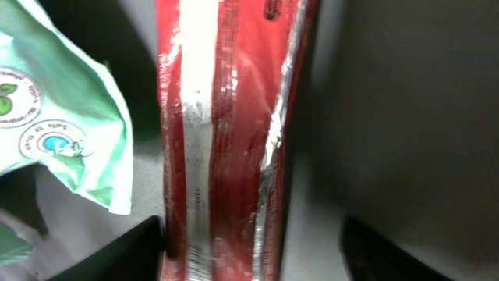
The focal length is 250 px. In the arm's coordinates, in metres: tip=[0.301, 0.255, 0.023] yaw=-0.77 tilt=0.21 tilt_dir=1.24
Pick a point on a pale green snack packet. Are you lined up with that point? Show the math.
Pale green snack packet: at (66, 124)
Spot straight below the gripper: (248, 230)
Error right in the picture ≈ -0.053 m
Error up in the picture ≈ 0.042 m
Picture right, in the arm's axes = (cos(yaw), sin(yaw)) = (cos(-0.77), sin(-0.77)) = (0.718, -0.696)
Picture up, in the arm's axes = (-sin(yaw), cos(yaw)) = (0.696, 0.718)
Move = error right * picture right + error up * picture up = -0.053 * (0.718, -0.696) + 0.042 * (0.696, 0.718) = (-0.009, 0.067) m
Target = tip + move = (0.301, 0.255) + (-0.009, 0.067) = (0.292, 0.322) m
Distance to move = sqrt((-0.009)^2 + 0.067^2) = 0.068 m
Lined up (within 0.02 m)? 0.068 >= 0.02, so no
